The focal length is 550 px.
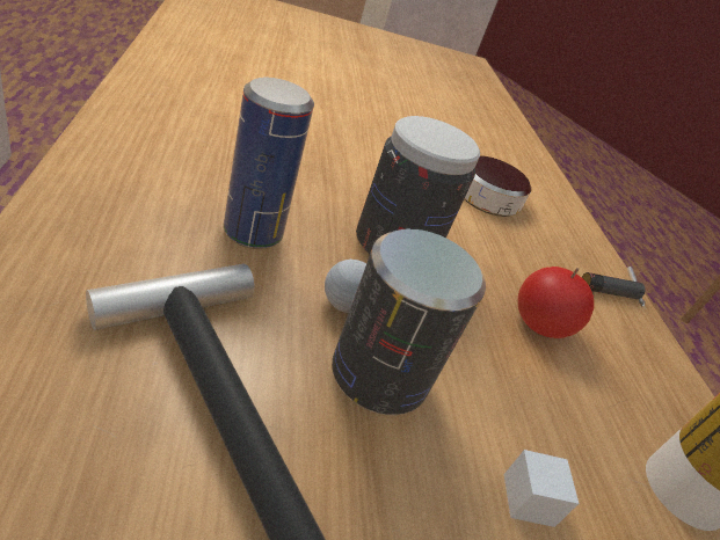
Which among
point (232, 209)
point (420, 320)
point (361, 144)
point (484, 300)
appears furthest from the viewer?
point (361, 144)

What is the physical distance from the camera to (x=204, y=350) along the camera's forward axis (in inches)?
13.61

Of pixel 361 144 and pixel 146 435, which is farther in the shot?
pixel 361 144

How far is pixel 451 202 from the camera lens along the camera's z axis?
1.526 ft

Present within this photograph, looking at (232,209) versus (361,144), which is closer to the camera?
(232,209)

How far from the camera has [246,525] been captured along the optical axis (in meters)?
0.296

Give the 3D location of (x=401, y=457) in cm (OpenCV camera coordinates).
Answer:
(2.7, 12.1, 35.5)

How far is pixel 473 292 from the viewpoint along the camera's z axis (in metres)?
0.325

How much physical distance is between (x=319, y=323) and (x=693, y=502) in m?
0.286

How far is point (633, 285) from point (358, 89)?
0.479 m

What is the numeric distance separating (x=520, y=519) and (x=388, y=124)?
0.550m

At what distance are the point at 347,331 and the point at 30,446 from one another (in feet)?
0.622

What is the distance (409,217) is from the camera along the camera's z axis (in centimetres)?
46.8

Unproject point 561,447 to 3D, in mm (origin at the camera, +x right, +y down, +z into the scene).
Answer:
(146, 129, 399)

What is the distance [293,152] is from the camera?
1.384 feet

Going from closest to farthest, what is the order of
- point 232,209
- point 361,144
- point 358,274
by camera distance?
point 358,274 → point 232,209 → point 361,144

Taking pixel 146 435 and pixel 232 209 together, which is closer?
pixel 146 435

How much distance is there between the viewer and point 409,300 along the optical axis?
311 mm

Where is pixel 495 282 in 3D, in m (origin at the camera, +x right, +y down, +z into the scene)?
(0.132, 0.012, 0.537)

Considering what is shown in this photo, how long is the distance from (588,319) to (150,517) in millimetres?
363

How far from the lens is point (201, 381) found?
336 mm

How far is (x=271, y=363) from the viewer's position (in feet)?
1.263

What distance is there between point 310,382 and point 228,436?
0.267ft
